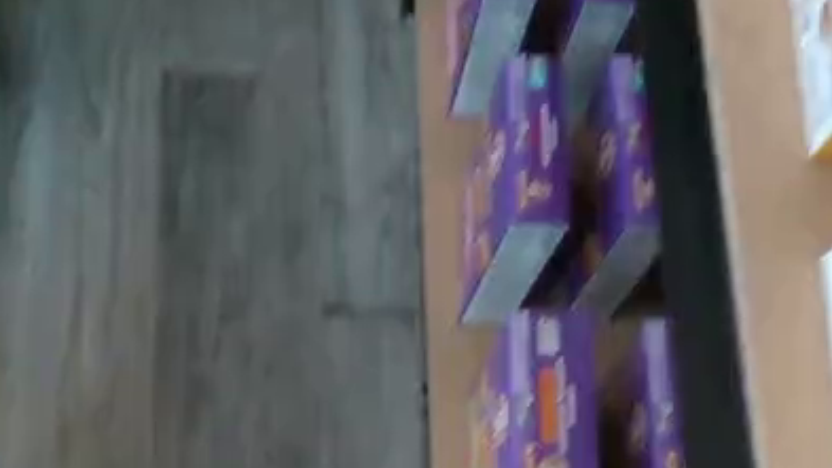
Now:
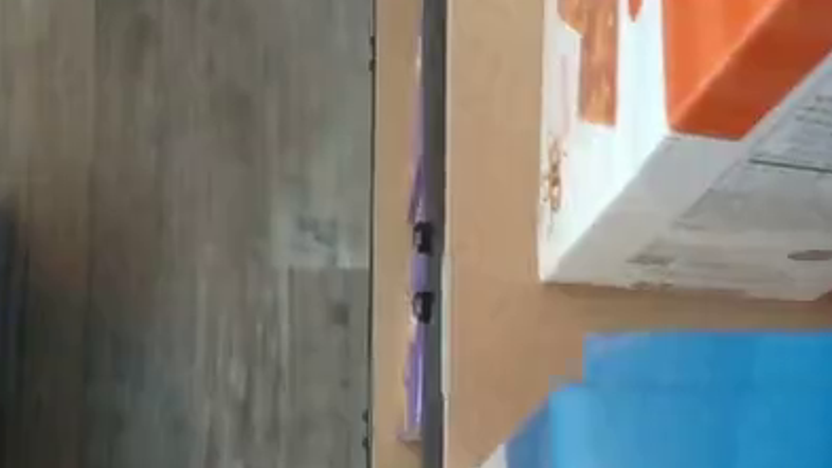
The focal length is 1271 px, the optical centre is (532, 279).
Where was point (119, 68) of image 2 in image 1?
[175, 428]
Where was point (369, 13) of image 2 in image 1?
[414, 362]
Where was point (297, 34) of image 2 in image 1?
[347, 386]
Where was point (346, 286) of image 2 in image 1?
out of view
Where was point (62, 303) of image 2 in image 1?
out of view
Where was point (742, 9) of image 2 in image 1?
out of view
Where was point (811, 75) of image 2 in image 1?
out of view
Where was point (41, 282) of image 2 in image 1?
out of view
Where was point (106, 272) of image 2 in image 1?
out of view
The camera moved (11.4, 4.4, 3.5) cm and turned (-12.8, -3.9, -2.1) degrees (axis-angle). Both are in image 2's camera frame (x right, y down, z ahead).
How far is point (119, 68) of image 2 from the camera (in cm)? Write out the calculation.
Same point in image 1: (175, 428)
Lens distortion: small
Without the rotation = (175, 428) rotated by (12.8, 3.9, 2.1) degrees = (267, 131)
Parallax in x = 267 - 119 = 148 px
Pixels from centre = 267 - 532 = -265 px
Depth = (focal length * move right - pixels from centre * move ahead) / parallax = (1271 * 11.4 - (-265) * 3.5) / 148 = (14489.4 - (-927.5)) / 148 = 15416.9 / 148 = 104.2 cm
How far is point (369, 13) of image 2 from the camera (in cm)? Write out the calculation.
Same point in image 1: (414, 362)
Lens distortion: small
Without the rotation = (414, 362) rotated by (12.8, 3.9, 2.1) degrees = (503, 74)
Parallax in x = 503 - 369 = 134 px
Pixels from centre = 503 - 532 = -29 px
Depth = (focal length * move right - pixels from centre * move ahead) / parallax = (1271 * 11.4 - (-29) * 3.5) / 134 = (14489.4 - (-101.5)) / 134 = 14590.9 / 134 = 108.9 cm
